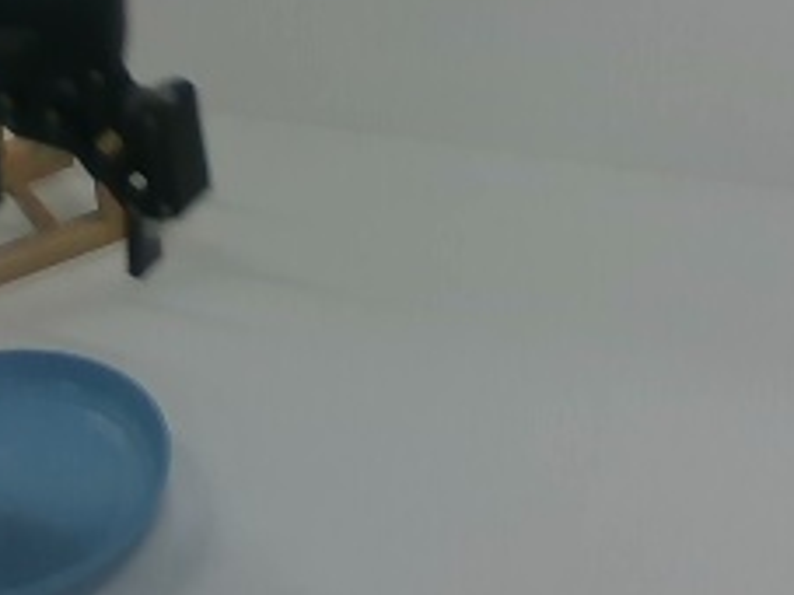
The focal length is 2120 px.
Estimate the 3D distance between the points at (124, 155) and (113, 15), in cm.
7.2
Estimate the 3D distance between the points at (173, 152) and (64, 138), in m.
0.053
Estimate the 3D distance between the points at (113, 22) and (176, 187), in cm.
7.8
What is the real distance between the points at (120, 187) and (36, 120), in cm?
4.9
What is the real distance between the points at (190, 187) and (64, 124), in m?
0.063
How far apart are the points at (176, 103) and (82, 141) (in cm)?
4.9
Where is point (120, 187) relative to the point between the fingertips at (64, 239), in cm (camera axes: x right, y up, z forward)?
2.7, 2.4, -6.0
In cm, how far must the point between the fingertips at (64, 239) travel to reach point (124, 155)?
7.6
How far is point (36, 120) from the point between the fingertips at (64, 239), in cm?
7.6
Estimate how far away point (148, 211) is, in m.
0.949
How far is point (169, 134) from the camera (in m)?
0.915
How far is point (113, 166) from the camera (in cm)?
94.3
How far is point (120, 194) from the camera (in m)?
0.950
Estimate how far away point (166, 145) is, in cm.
91.7
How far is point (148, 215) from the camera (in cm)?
95.0
